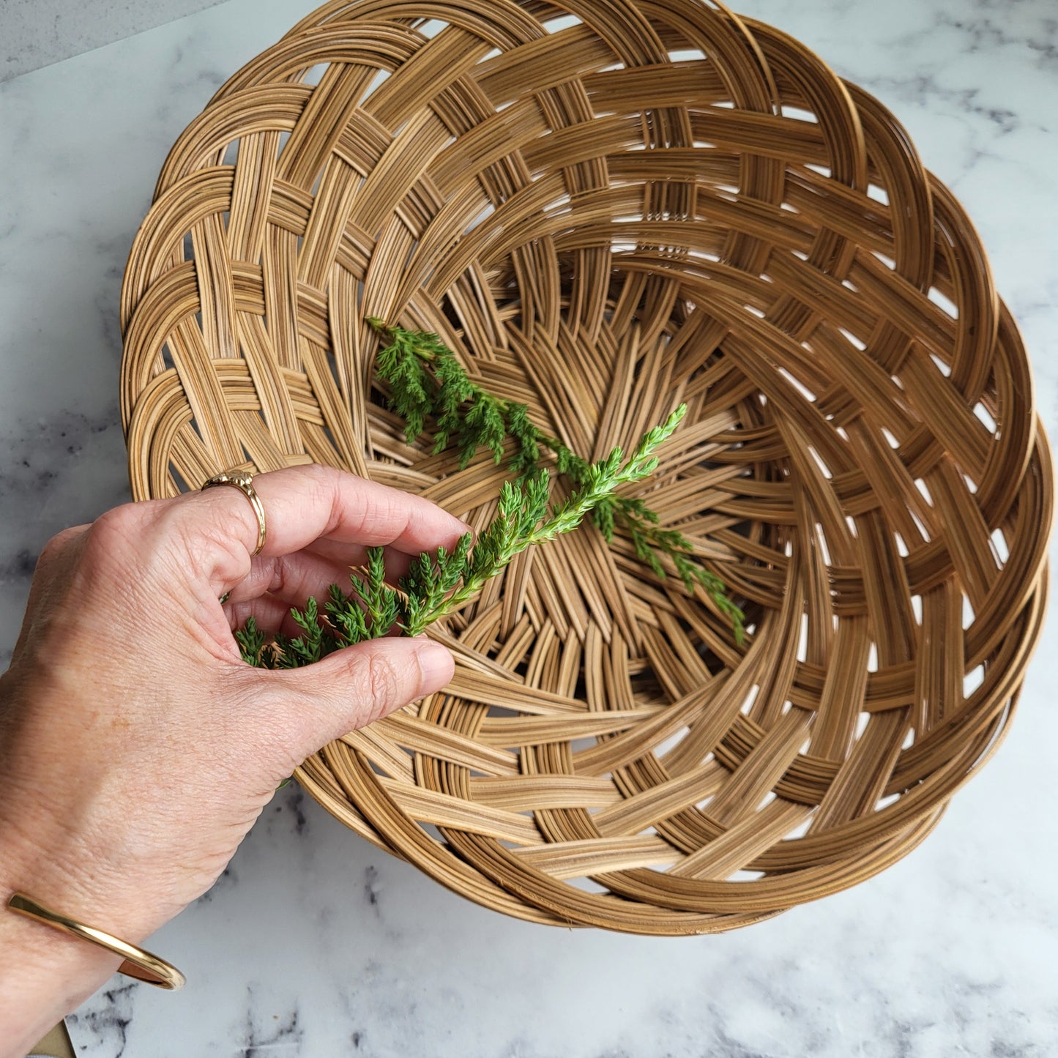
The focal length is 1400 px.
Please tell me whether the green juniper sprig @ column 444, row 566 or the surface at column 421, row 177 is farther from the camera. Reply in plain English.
Probably the surface at column 421, row 177.

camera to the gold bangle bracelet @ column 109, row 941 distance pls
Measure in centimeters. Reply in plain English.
Somewhere near 36.4 cm.

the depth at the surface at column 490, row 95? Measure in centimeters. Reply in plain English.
It's 55.1 cm away.

